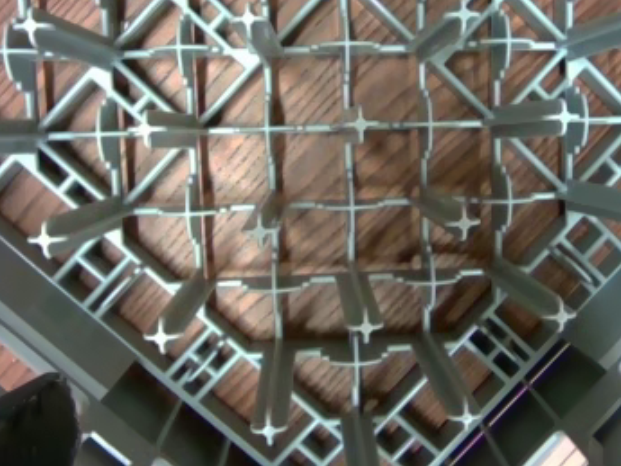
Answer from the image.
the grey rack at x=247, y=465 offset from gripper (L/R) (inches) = left by 2.1
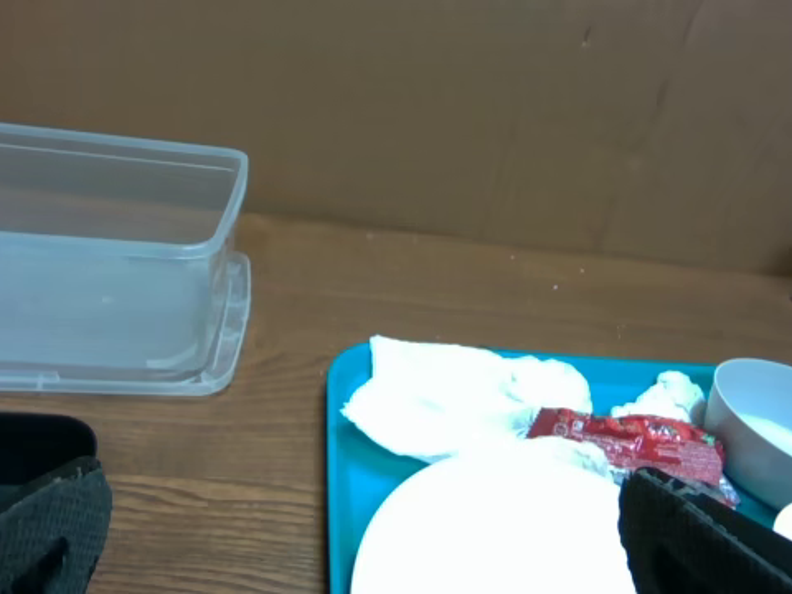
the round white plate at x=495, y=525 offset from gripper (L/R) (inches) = right by 2.6
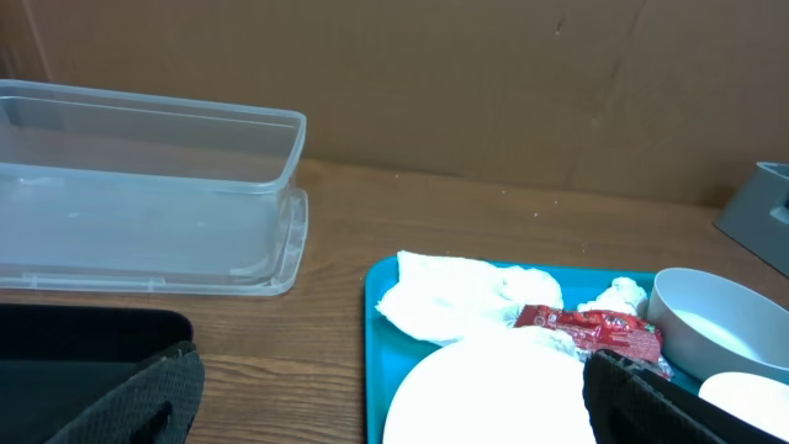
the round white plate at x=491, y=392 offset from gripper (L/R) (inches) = right by 2.6
